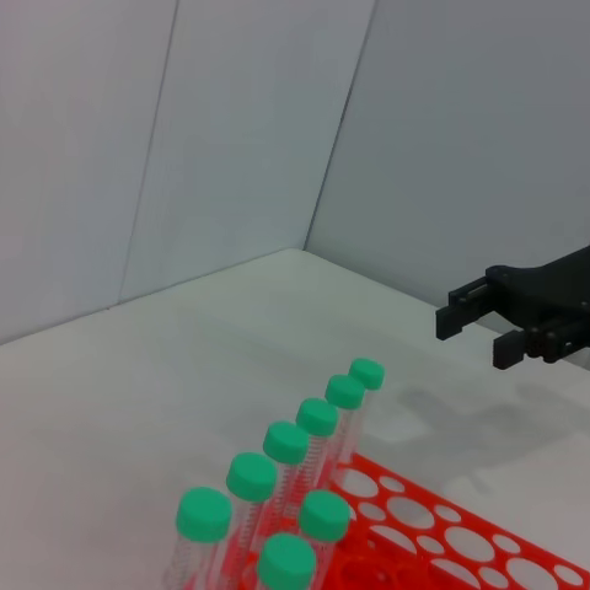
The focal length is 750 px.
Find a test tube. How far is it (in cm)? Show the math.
Location: (205, 509)
Endpoints: (178, 536), (219, 545)
Size in pixels = √((219 − 178)² + (545 − 536)²) = 42 px
Physical size ≈ 1.7 cm
Depth = focal length × physical size / size in pixels = 750 × 1.7 / 42 = 30.4 cm
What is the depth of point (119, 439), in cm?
51.4
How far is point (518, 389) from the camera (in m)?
0.78
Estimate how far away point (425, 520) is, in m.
0.47
